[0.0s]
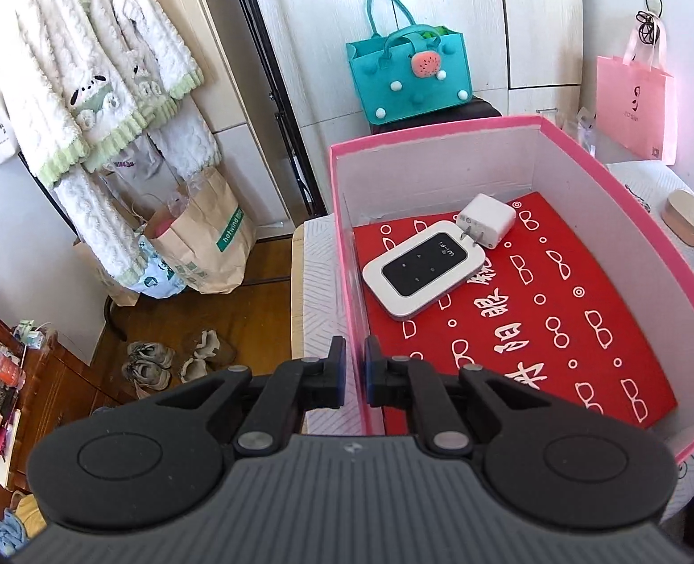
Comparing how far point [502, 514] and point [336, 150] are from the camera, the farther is point [336, 150].
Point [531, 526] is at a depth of 3.7cm.
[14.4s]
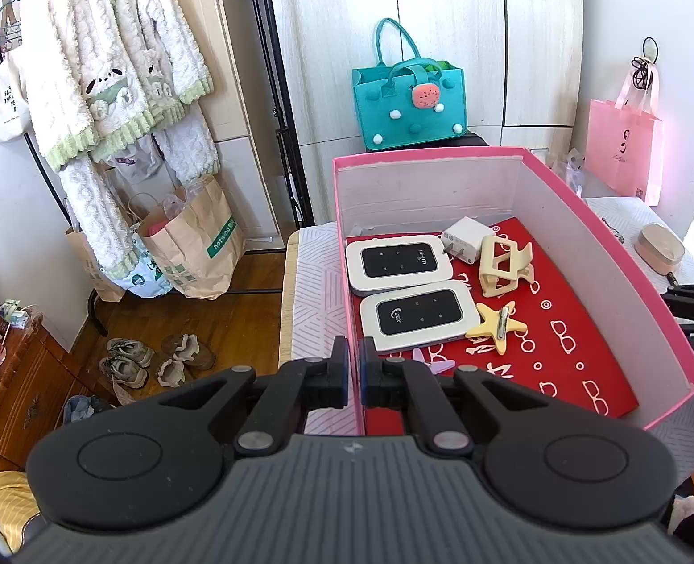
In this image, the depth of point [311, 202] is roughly 115.4cm.
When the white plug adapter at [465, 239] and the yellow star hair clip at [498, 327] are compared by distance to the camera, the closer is the yellow star hair clip.
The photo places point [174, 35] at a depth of 64.9cm.
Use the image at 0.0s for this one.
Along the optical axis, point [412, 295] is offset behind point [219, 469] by 20.6cm.
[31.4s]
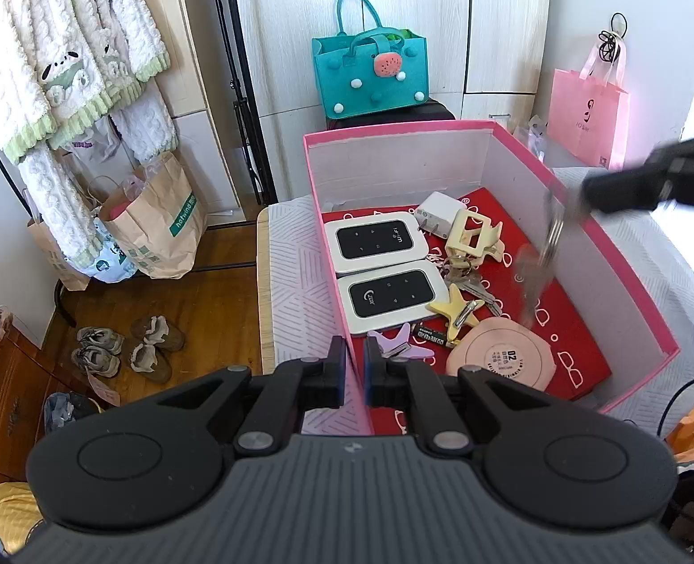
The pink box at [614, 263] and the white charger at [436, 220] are 17.6cm apart.
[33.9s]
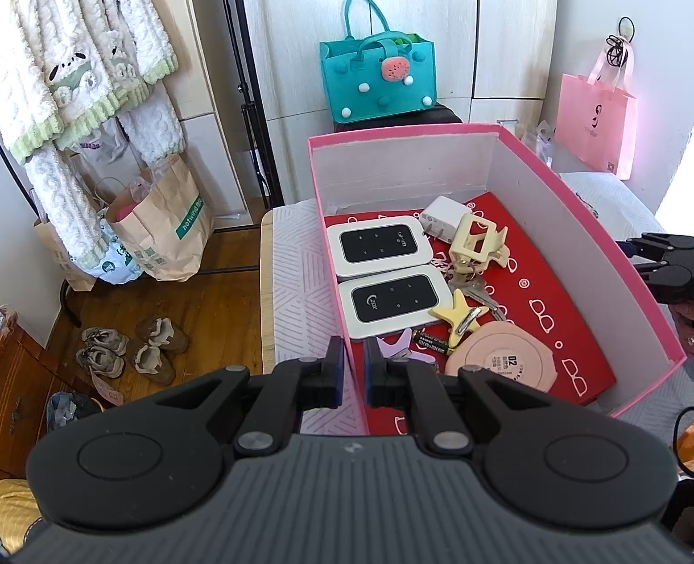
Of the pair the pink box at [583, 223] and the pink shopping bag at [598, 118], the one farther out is the pink shopping bag.
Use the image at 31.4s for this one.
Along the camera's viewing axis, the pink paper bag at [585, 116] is 73.9cm out.
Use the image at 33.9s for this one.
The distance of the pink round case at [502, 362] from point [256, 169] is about 122.1cm.
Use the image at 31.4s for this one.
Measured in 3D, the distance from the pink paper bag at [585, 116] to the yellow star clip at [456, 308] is 95.6cm.
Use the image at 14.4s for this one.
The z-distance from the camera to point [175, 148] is 94.3cm.
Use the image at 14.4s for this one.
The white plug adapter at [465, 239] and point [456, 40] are 85.6cm apart.
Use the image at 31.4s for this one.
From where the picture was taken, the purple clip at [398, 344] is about 25.5cm away.
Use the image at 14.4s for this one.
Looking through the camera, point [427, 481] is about 5.0cm away.
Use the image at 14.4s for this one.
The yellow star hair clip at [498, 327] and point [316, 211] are 100.8cm apart.
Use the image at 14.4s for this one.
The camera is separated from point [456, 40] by 77.6cm.
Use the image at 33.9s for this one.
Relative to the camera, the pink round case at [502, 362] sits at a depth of 20.7cm.
